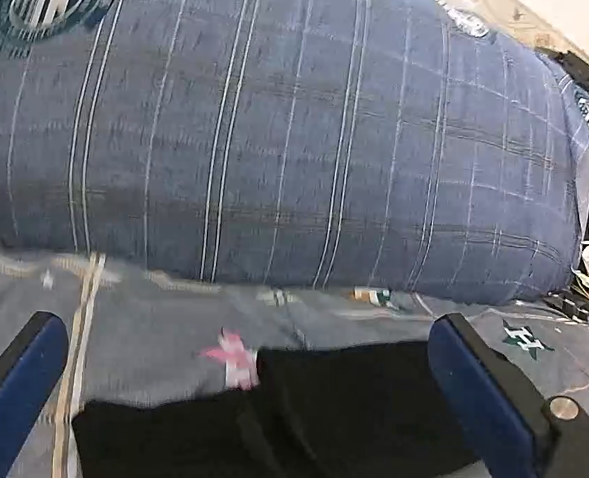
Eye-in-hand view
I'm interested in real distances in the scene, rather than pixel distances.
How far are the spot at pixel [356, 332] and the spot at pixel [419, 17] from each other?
Approx. 44.3 centimetres.
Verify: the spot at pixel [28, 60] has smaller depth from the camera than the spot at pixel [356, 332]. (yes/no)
Yes.
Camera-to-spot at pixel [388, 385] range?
Approx. 38.4 centimetres.
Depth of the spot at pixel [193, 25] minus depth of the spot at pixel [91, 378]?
Approx. 13.1 centimetres.
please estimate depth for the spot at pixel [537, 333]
Approx. 60.9 centimetres.
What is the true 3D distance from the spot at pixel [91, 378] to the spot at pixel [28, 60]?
Approx. 33.3 centimetres.
